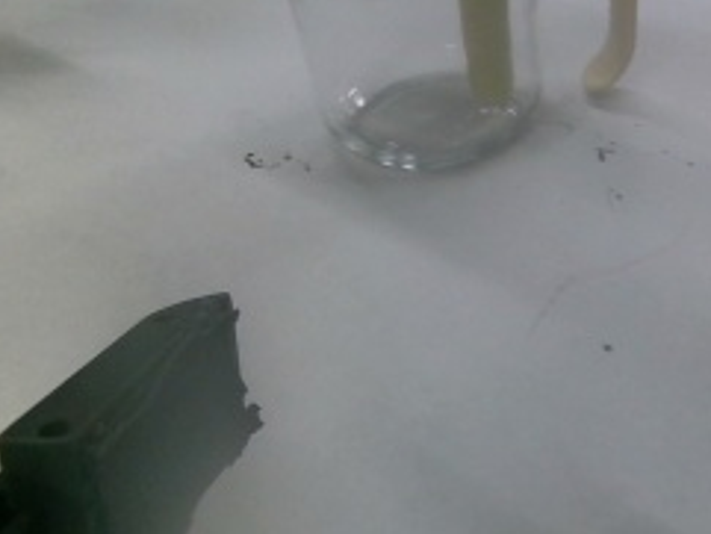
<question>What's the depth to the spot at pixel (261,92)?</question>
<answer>30.7 centimetres</answer>
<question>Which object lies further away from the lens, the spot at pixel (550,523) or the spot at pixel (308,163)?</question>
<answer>the spot at pixel (308,163)</answer>
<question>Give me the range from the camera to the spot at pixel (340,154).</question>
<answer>25.6 centimetres</answer>
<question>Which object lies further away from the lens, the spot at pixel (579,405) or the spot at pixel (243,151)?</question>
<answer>the spot at pixel (243,151)</answer>
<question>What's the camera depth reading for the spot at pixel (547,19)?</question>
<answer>31.9 centimetres</answer>
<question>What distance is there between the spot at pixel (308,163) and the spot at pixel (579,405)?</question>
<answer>14.6 centimetres</answer>
